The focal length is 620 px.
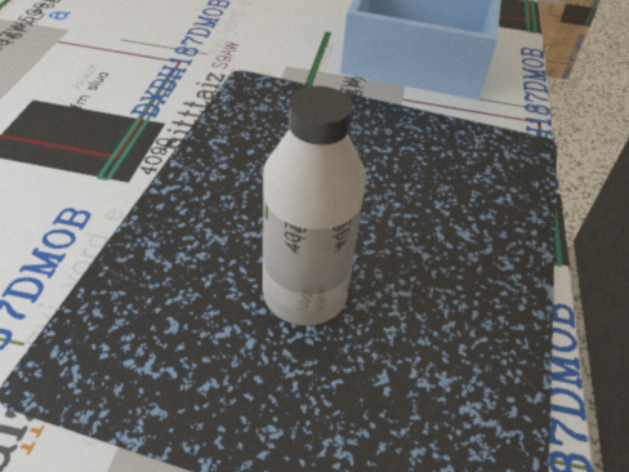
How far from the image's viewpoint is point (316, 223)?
1.026ft

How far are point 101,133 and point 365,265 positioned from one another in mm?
242

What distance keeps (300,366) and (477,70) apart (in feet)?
1.049

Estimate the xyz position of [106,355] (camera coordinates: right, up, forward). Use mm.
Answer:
(-119, -68, 356)

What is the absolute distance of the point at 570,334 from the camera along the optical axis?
1.274 feet

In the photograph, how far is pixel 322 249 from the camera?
328 millimetres

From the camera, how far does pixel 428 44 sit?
0.529 m

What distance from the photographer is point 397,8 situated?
605 millimetres

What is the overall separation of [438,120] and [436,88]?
0.045 m

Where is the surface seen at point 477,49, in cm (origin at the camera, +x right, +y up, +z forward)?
(13.9, 15.9, 52.2)

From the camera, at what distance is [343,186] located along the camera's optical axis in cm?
30.5

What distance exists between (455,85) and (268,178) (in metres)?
0.300

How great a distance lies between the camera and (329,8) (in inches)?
25.88

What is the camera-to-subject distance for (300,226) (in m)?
0.315

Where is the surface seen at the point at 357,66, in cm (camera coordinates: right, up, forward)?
(4.0, 15.6, 56.2)

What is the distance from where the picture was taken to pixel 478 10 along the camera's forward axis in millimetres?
587
